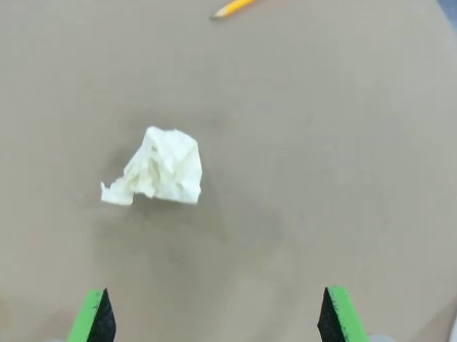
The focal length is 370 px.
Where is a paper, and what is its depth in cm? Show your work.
Position in the image: (165, 168)
Opposite edges: (151, 127), (151, 197)
Apparent span = 197 - 127 = 70 px
True span: about 5.5 cm
Depth = focal length * true span / apparent span = 370 * 5.5 / 70 = 29.1 cm
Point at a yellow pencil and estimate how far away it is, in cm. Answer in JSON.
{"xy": [235, 5], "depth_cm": 30.3}
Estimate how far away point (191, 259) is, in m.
0.317
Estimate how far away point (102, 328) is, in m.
0.121
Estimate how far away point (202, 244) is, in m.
0.317
